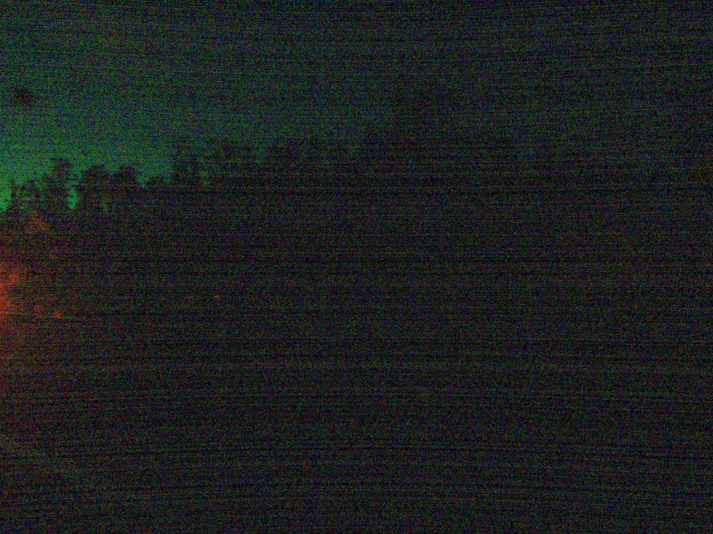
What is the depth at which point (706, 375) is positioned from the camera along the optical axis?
6.98 metres

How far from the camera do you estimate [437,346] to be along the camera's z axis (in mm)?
10002

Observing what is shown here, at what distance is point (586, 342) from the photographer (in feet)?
34.8

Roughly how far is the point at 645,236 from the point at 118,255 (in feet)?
238

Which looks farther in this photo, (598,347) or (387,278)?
(387,278)

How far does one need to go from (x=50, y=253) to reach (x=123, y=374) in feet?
263

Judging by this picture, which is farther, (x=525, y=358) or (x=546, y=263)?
(x=546, y=263)

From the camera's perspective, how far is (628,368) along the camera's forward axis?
7.53m

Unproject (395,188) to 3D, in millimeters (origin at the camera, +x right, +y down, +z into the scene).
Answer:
(5038, -9695, 56308)

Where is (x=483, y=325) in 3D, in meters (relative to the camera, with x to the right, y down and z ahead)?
(3.79, 1.69, 13.04)

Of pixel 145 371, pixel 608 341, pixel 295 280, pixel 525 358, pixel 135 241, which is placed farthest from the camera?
pixel 135 241

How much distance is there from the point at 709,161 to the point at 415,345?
47687 mm

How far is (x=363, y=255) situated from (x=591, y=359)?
43.4 m

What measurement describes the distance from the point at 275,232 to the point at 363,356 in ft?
180

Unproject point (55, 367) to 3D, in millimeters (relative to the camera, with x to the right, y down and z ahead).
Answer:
(-5015, 1607, 7214)

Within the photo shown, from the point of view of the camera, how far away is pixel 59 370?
7087mm

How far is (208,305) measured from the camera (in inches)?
786

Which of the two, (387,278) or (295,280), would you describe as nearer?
(387,278)

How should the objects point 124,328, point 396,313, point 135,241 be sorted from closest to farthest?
point 124,328
point 396,313
point 135,241

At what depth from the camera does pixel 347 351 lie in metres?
9.15

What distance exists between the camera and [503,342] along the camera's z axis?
10.4 m

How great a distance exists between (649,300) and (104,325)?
19029mm

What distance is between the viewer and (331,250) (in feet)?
179
